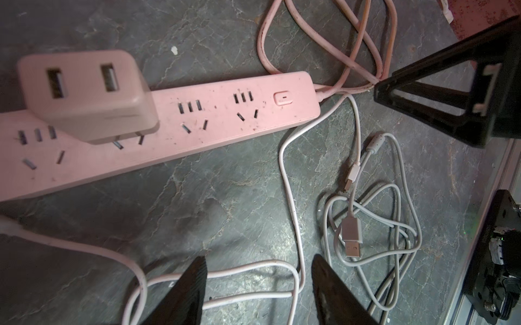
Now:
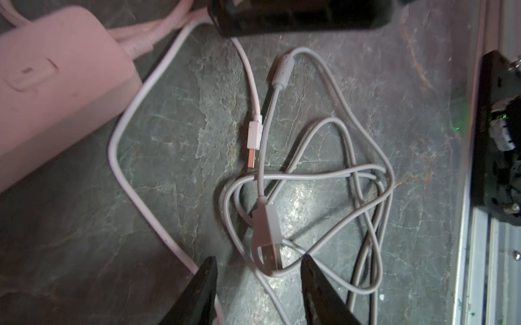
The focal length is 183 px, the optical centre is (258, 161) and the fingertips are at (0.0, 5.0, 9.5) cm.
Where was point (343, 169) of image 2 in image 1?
[392, 220]
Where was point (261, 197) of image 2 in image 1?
[351, 212]
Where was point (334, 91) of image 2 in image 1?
[400, 169]
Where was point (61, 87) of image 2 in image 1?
[291, 110]
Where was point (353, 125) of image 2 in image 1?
[404, 196]
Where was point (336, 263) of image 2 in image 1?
[369, 280]
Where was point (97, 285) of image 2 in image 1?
[249, 218]
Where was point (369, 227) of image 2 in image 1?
[396, 266]
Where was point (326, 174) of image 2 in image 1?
[381, 218]
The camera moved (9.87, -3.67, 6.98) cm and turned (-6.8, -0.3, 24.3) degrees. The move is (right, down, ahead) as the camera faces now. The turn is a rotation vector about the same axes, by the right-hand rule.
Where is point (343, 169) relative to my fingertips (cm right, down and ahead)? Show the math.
In image 1: (392, 220)
Lens distortion: small
Corrected for the turn = (392, 220) rotated by (6.8, 0.3, -24.3) degrees = (400, 138)
Parallax in x = 400 - 343 = 57 px
Pixels from centre = 400 - 258 = 142 px
Depth = (focal length · move right - pixels from centre · move ahead) / parallax = (183 · 9.87 - 142 · 6.98) / 57 = (1806.21 - 991.16) / 57 = 815.05 / 57 = 14.3 cm
Right of the camera = (x - centre x) · depth / focal length = (343 - 258) · 14.3 / 183 = 6.6 cm
Down from the camera = (y - centre y) · depth / focal length = (169 - 161) · 14.3 / 183 = 0.6 cm
From the fingertips = (right, down, depth) - fingertips = (6.6, 0.6, 14.3) - (0.0, 5.0, 9.5) = (6.6, -4.4, 4.8) cm
Would closing now pinch that exact spot? no
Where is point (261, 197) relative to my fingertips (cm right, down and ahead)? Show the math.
In image 1: (351, 212)
Lens distortion: small
Corrected for the turn = (351, 212) rotated by (6.8, 0.3, -24.3) degrees = (359, 148)
Parallax in x = 359 - 261 = 98 px
Pixels from centre = 359 - 258 = 101 px
Depth = (focal length · move right - pixels from centre · move ahead) / parallax = (183 · 9.87 - 101 · 6.98) / 98 = (1806.21 - 704.98) / 98 = 1101.23 / 98 = 11.2 cm
Right of the camera = (x - centre x) · depth / focal length = (261 - 258) · 11.2 / 183 = 0.2 cm
Down from the camera = (y - centre y) · depth / focal length = (197 - 161) · 11.2 / 183 = 2.2 cm
From the fingertips = (right, down, depth) - fingertips = (0.2, 2.2, 11.2) - (0.0, 5.0, 9.5) = (0.2, -2.8, 1.7) cm
Would closing now pinch that exact spot? no
